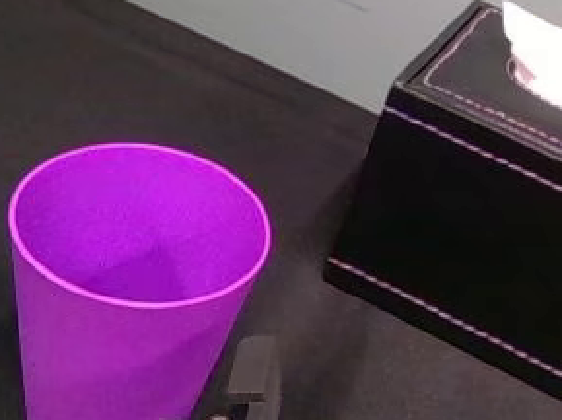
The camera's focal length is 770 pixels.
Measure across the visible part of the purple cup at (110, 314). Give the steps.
Real size ≈ 5.5 cm
Edge pixels: (18, 323), (243, 302)
Size in the image = √((243 - 18)² + (323 - 302)²) = 226 px
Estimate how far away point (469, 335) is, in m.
0.300
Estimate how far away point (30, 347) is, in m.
0.189
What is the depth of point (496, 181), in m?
0.270
